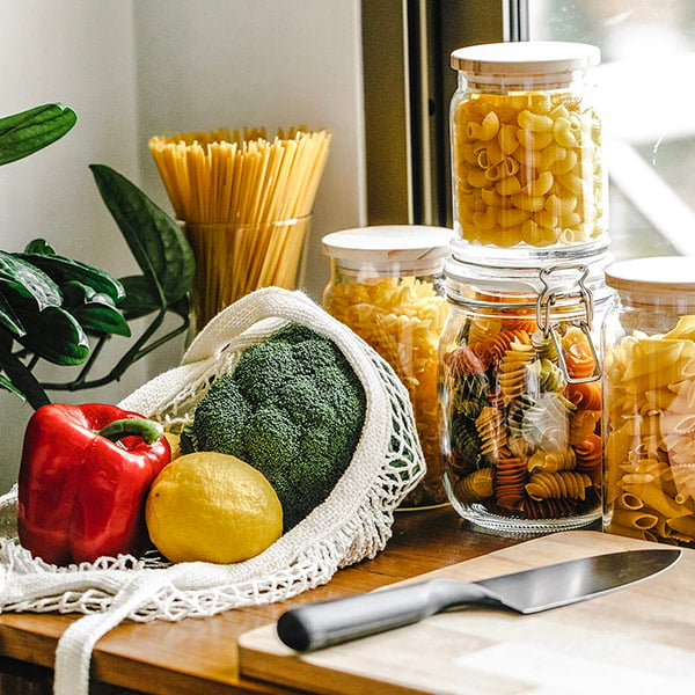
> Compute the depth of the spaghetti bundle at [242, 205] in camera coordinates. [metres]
1.229m
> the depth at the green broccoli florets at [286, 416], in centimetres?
107.4cm
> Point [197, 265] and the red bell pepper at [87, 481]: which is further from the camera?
Point [197, 265]
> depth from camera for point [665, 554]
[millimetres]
1005mm
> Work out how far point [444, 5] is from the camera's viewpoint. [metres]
1.283m
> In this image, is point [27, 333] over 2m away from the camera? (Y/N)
N
